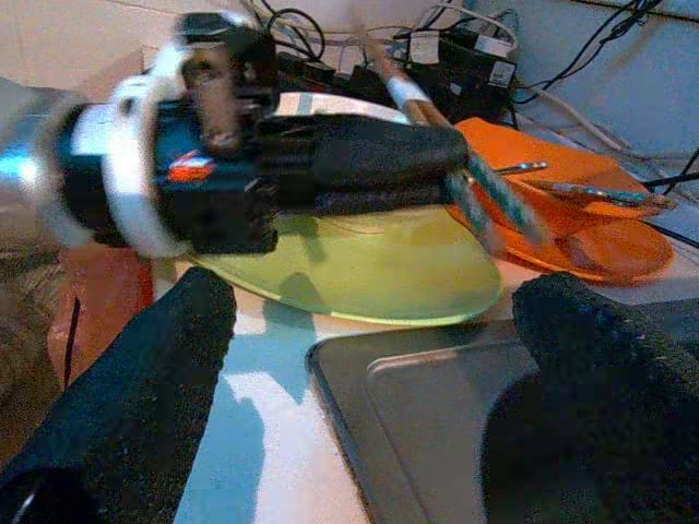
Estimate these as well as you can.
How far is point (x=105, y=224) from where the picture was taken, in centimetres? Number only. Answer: 15.1
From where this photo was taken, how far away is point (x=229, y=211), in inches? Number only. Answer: 5.6
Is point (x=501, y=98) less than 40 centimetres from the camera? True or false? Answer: False.
